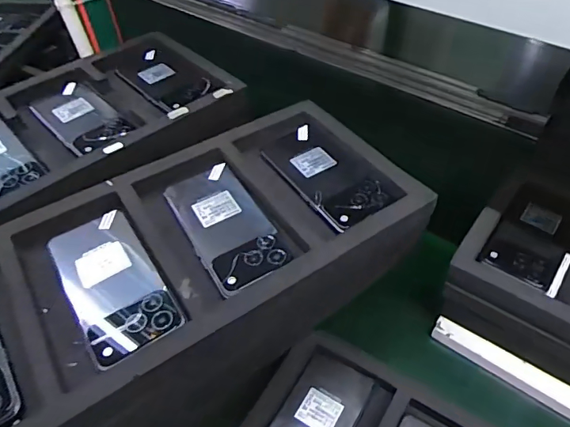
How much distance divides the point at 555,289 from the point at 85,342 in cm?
45.2

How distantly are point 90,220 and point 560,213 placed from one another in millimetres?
525

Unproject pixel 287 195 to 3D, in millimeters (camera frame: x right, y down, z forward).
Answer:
(3, -18, 468)

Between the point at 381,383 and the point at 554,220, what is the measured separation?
278 millimetres

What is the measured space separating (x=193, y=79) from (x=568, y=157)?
1.602 feet

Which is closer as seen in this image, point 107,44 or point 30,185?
point 30,185

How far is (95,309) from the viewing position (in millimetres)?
418

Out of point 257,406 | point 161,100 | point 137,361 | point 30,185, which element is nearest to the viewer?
point 137,361

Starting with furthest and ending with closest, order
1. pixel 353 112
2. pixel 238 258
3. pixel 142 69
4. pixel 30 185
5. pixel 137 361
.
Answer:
pixel 353 112 > pixel 142 69 > pixel 30 185 > pixel 238 258 > pixel 137 361

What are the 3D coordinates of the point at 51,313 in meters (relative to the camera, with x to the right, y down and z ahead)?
(-0.204, 0.088, 0.417)

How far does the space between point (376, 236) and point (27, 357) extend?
309mm

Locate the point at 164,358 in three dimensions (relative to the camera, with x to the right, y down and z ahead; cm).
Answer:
(-9.2, 11.1, 35.8)

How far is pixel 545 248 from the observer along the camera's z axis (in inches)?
19.51

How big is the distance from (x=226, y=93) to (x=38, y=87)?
0.298m

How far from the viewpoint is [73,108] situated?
63.8 cm

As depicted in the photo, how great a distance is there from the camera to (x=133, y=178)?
20.01 inches

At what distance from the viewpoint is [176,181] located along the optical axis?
1.638ft

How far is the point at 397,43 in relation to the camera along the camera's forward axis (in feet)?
4.432

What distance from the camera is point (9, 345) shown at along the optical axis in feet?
1.280

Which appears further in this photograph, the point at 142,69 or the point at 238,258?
the point at 142,69

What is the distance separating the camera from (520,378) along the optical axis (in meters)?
0.479

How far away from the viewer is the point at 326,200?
459mm
